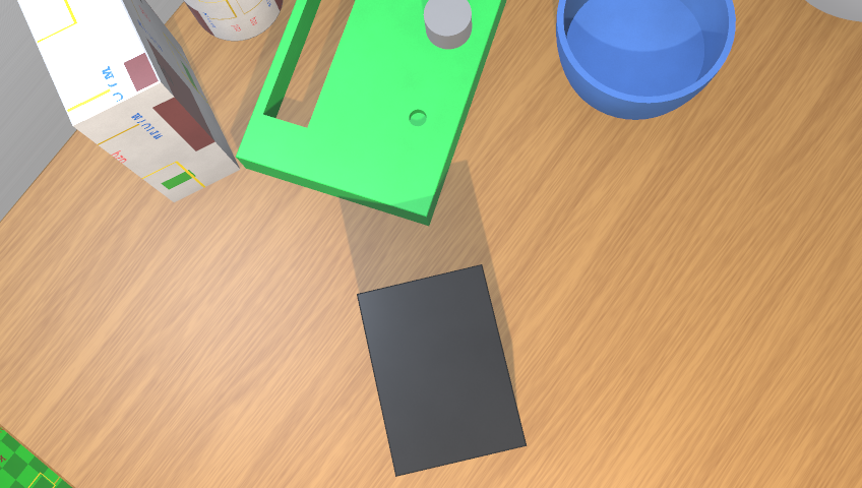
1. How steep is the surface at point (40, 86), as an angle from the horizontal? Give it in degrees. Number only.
90
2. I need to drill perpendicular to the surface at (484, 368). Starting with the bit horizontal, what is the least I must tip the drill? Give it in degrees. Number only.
90
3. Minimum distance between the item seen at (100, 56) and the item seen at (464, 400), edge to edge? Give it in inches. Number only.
5.5
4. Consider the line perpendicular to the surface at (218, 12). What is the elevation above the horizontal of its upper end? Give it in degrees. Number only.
0
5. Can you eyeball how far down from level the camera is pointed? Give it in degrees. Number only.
78
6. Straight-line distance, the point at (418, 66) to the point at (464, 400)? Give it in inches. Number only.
9.3
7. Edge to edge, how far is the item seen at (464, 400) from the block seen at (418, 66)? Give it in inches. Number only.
2.0
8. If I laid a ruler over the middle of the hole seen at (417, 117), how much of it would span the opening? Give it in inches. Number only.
0.5
